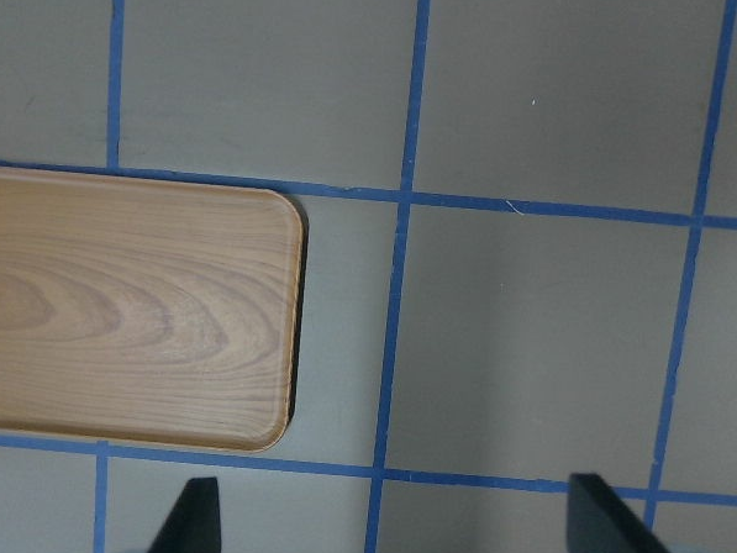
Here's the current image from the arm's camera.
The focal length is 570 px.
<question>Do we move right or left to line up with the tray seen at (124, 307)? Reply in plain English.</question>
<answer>In this image, the tray seen at (124, 307) sits on the gripper's left.</answer>
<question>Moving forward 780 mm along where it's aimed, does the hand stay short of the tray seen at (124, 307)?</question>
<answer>No.</answer>
